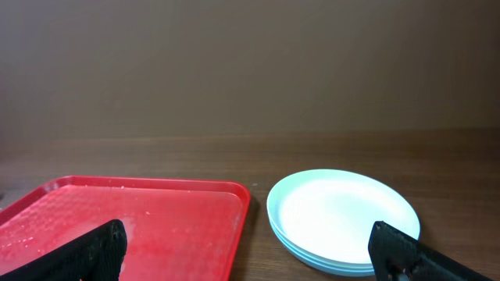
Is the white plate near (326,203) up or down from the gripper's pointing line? Down.
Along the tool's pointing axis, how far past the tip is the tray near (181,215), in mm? 229 mm.
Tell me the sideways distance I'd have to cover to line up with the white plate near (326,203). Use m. 0.114 m to the right.
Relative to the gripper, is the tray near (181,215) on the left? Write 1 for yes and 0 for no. 1
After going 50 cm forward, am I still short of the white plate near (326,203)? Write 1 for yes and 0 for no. 0
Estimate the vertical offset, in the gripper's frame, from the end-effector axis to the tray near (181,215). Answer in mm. 192 mm down.
